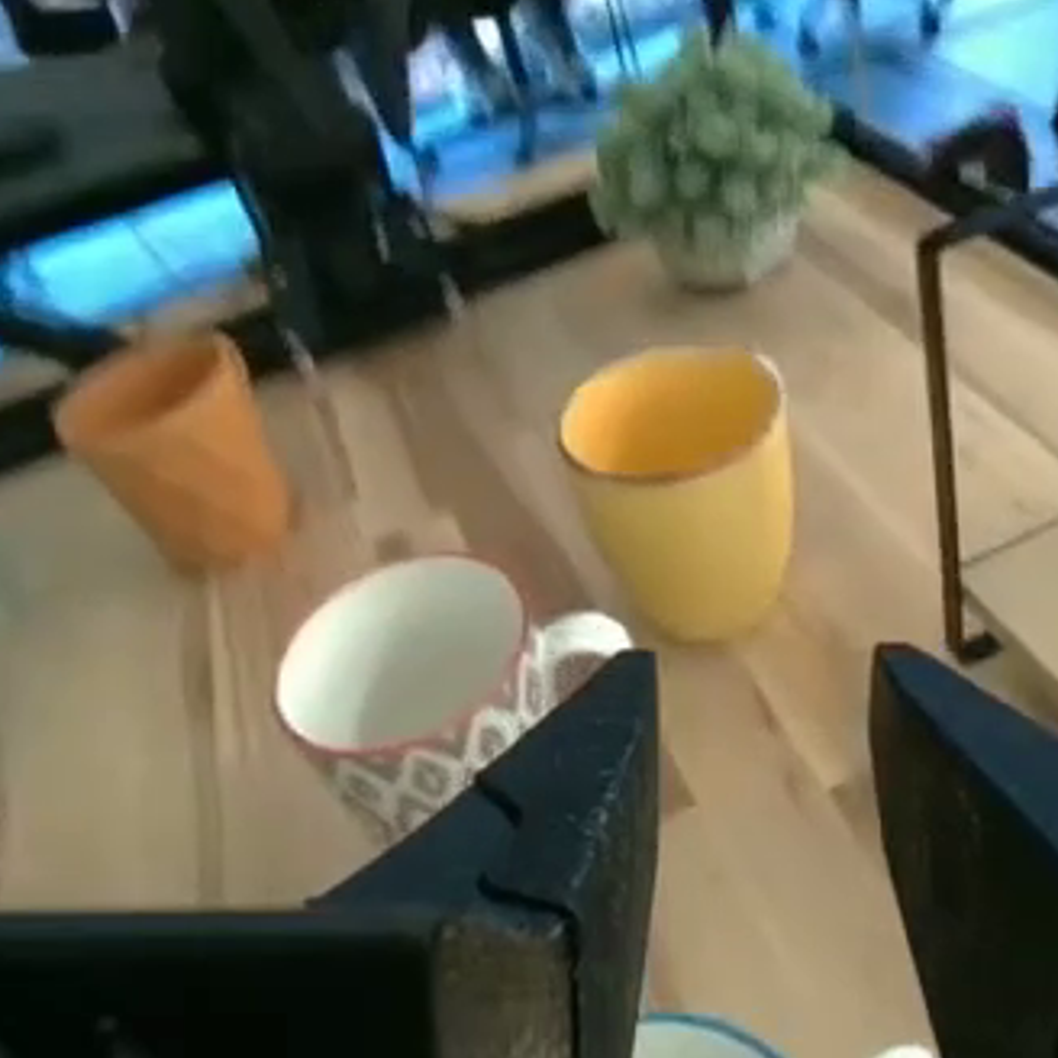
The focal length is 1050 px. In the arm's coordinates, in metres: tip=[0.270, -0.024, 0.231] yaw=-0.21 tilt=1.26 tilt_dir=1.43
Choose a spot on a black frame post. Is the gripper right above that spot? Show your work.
Black frame post: at (1004, 217)
Where the gripper would land: below the picture
Gap right in the picture ~ 0.075 m
Gap up in the picture ~ 0.217 m
Picture right, in the arm's axes = (cos(yaw), sin(yaw)) = (cos(-0.21), sin(-0.21)) = (0.978, -0.208)
Picture up, in the arm's axes = (-sin(yaw), cos(yaw)) = (0.208, 0.978)
Move = gap right * picture right + gap up * picture up = 0.075 * (0.978, -0.208) + 0.217 * (0.208, 0.978) = (0.118, 0.197) m
New position = tip + move = (0.270, -0.024) + (0.118, 0.197) = (0.388, 0.173) m
Distance to move = sqrt(0.118**2 + 0.197**2) = 0.230 m
Lined up (within 0.02 m)? 0.230 >= 0.02, so no
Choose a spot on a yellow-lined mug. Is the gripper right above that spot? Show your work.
Yellow-lined mug: at (672, 417)
Where the gripper would land: below the picture
Gap right in the picture ~ -0.043 m
Gap up in the picture ~ 0.289 m
Picture right, in the arm's axes = (cos(yaw), sin(yaw)) = (cos(-0.21), sin(-0.21)) = (0.978, -0.208)
Picture up, in the arm's axes = (-sin(yaw), cos(yaw)) = (0.208, 0.978)
Move = gap right * picture right + gap up * picture up = -0.043 * (0.978, -0.208) + 0.289 * (0.208, 0.978) = (0.018, 0.292) m
New position = tip + move = (0.270, -0.024) + (0.018, 0.292) = (0.288, 0.268) m
Distance to move = sqrt(0.018**2 + 0.292**2) = 0.293 m
Lined up (within 0.02 m)? 0.293 >= 0.02, so no
